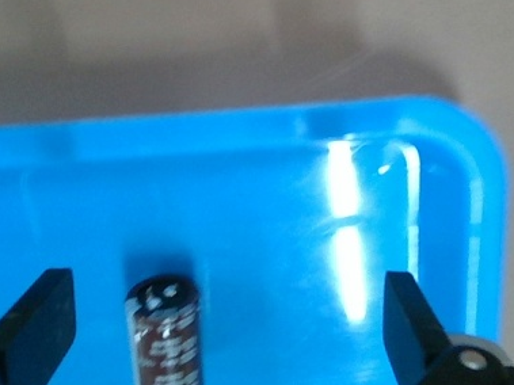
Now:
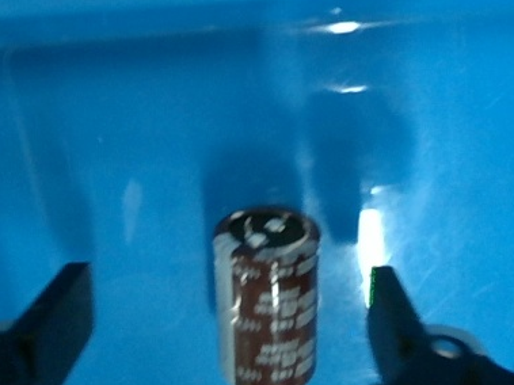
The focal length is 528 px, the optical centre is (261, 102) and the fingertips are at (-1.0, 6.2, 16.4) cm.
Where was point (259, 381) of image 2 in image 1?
out of view
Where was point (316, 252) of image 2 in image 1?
[196, 310]
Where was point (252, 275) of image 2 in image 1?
[147, 330]
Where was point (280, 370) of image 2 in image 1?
out of view
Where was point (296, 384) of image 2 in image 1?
out of view
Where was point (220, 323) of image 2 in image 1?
[131, 359]
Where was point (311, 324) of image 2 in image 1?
[194, 360]
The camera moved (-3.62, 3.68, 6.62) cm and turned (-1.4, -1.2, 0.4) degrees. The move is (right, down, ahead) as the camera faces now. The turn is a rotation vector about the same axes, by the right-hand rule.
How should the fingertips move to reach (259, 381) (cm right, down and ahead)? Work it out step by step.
In image 1: out of view, so can't triangulate
Depth by eye ~ 14.6 cm
Right of the camera = (x - centre x) * depth / focal length = (259 - 261) * 14.6 / 528 = -0.1 cm
Down from the camera = (y - centre y) * depth / focal length = (381 - 102) * 14.6 / 528 = 7.7 cm
Offset = (right, down, depth) - fingertips = (-0.1, 7.7, 14.6) - (-1.0, 6.2, 16.4) = (0.9, 1.5, -1.8) cm
Between the fingers? maybe
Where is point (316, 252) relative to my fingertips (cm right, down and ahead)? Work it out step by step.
In image 1: (196, 310)
Lens distortion: small
Without the rotation = (196, 310) rotated by (1.4, 1.2, -0.4) degrees = (209, 295)
Disparity in x = 209 - 316 = -107 px
Pixels from centre = 209 - 261 = -52 px
Depth = (focal length * move right - pixels from centre * move ahead) / disparity = (528 * (-3.62) - (-52) * 6.62) / (-107) = (-1911.36 - (-344.24)) / (-107) = -1567.12 / (-107) = 14.6 cm
Right of the camera = (x - centre x) * depth / focal length = (316 - 261) * 14.6 / 528 = 1.5 cm
Down from the camera = (y - centre y) * depth / focal length = (252 - 102) * 14.6 / 528 = 4.1 cm
Offset = (right, down, depth) - fingertips = (1.5, 4.1, 14.6) - (-1.0, 6.2, 16.4) = (2.5, -2.1, -1.8) cm
Between the fingers? no
